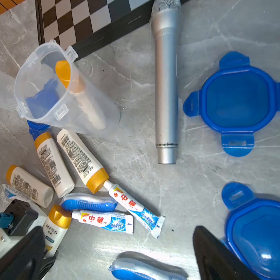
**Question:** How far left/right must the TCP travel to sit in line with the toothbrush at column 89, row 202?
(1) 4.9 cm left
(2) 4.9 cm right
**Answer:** 1

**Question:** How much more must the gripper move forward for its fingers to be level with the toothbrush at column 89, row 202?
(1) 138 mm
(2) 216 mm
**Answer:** 1

